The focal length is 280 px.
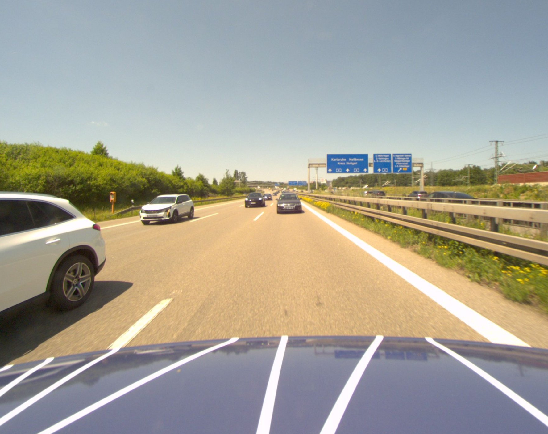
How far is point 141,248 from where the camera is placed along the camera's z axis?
30.9 ft

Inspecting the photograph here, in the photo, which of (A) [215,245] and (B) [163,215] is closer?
(A) [215,245]

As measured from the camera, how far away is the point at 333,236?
10079 millimetres

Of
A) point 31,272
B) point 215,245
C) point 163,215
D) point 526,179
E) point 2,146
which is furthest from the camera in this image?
point 526,179

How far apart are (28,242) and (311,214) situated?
1636 centimetres

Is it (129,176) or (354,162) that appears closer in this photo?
(129,176)

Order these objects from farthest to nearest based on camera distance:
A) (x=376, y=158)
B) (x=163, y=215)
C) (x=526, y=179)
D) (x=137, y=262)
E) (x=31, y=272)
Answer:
(x=376, y=158) > (x=526, y=179) > (x=163, y=215) > (x=137, y=262) > (x=31, y=272)

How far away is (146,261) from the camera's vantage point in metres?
7.47

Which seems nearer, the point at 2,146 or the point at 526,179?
the point at 2,146

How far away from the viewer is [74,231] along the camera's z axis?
4375 mm

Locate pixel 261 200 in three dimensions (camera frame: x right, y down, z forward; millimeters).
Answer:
(-1192, -1771, 29662)

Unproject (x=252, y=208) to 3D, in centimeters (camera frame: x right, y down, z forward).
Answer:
(-212, -100, 2995)

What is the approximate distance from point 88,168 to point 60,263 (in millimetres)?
33772

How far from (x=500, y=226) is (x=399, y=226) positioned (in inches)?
151

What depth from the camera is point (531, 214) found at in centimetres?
674

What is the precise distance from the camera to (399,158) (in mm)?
57964

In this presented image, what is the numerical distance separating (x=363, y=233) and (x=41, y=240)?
9380 mm

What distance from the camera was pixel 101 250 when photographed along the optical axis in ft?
15.6

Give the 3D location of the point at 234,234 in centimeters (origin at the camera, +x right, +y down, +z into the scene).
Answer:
(-158, 67, 1169)

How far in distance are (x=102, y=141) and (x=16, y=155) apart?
67.3 feet

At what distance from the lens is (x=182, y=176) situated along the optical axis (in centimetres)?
6161

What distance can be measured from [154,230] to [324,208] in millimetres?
11731

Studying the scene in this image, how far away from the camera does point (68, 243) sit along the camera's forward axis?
408 cm
